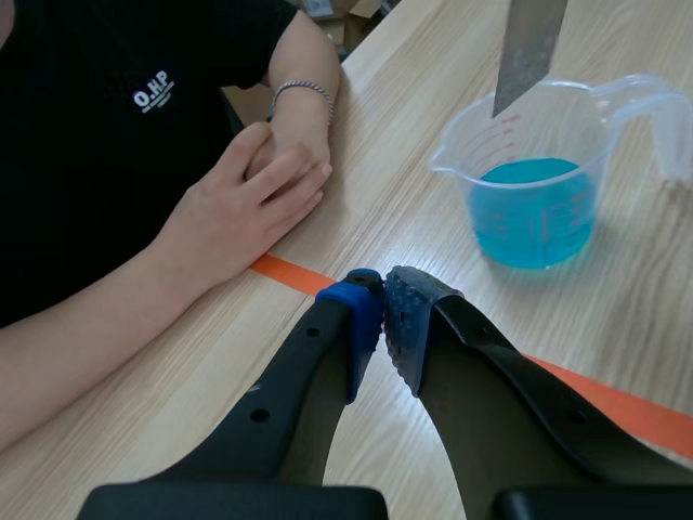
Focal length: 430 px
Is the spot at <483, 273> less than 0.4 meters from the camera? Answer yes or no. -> yes
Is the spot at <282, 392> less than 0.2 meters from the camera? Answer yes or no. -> yes
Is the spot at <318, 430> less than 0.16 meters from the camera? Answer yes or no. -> yes
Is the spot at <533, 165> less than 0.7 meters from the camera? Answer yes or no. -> yes
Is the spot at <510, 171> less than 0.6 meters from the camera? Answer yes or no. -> yes
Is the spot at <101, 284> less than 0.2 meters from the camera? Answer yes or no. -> no
